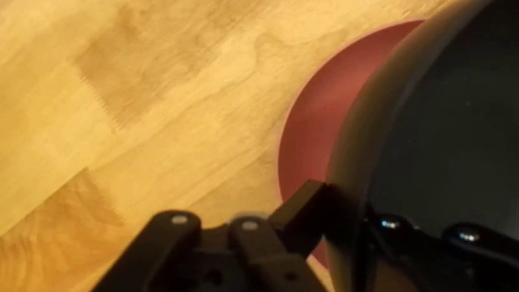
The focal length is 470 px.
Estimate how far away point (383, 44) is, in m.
0.270
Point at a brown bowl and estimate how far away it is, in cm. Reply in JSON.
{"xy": [314, 127], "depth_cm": 29.1}
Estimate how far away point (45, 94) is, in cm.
39.2
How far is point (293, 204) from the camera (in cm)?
14.1
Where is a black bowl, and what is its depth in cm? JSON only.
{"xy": [489, 114], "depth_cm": 18.4}
